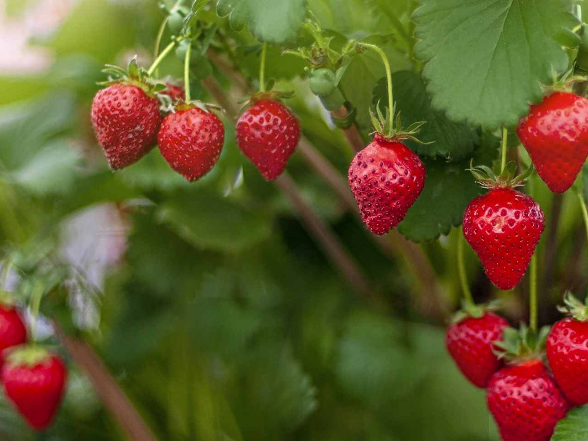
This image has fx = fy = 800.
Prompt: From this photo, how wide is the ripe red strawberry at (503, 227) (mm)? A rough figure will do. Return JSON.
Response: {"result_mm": 24}

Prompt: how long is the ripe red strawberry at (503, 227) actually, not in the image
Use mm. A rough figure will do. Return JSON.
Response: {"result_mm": 35}

